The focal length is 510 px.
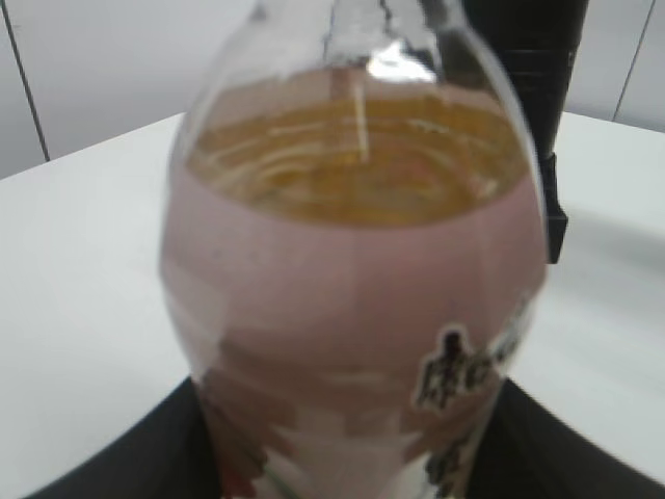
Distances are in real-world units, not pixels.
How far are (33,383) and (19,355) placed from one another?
0.073 ft

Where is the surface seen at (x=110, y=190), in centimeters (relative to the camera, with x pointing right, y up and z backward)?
(-16.6, 3.1, -38.5)

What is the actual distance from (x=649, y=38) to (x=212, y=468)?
2.160ft

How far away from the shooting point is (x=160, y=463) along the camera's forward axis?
7.4 cm

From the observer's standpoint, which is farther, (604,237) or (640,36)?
(640,36)

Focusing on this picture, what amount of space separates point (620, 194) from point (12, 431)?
451mm

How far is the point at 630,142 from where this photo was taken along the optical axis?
0.527 metres

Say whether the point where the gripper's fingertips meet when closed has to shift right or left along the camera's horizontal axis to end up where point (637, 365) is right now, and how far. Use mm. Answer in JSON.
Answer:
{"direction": "right", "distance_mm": 160}

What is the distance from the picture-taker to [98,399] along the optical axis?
0.234 meters

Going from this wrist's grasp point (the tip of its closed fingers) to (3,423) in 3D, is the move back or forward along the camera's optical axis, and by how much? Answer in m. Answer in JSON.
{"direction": "forward", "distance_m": 0.103}

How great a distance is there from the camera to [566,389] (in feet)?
0.857

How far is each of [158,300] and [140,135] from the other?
230 millimetres

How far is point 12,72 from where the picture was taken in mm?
495

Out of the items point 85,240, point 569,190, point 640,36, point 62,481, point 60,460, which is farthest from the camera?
point 640,36

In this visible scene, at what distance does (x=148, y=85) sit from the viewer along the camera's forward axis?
60.5 centimetres

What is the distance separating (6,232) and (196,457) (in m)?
0.316

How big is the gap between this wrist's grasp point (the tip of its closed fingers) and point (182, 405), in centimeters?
4.2

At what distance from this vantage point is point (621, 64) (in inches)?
23.53

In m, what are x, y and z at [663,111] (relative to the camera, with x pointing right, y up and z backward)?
(0.381, 0.139, -0.594)

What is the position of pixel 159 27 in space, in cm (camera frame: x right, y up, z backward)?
(-19.7, 23.3, -58.5)

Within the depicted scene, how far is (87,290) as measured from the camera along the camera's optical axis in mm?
293

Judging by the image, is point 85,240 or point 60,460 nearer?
point 60,460

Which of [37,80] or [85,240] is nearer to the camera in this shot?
[85,240]

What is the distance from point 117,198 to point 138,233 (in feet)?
0.173

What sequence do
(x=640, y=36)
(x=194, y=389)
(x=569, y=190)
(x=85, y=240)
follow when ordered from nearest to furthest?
(x=194, y=389) → (x=85, y=240) → (x=569, y=190) → (x=640, y=36)

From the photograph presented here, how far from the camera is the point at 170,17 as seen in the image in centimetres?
59.0

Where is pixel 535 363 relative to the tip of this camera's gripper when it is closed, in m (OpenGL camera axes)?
(0.106, -0.035, -0.156)
